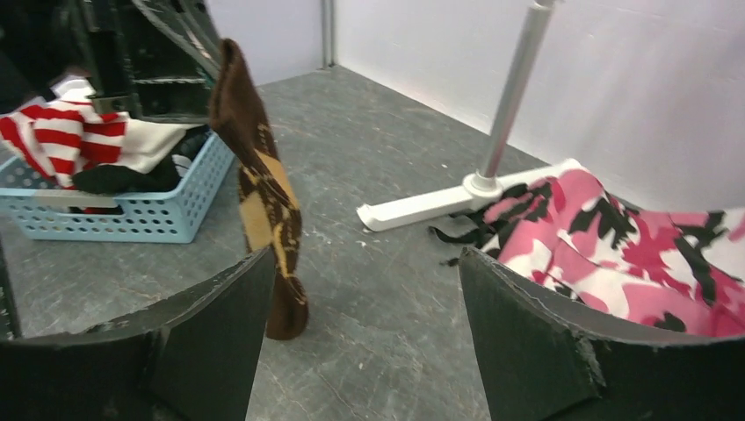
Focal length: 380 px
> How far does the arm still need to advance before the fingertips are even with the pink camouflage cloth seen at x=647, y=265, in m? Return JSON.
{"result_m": 0.137}
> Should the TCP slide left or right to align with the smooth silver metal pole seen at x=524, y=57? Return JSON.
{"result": "right"}
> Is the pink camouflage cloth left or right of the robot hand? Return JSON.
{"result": "right"}
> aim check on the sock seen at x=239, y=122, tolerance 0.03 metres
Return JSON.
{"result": false}
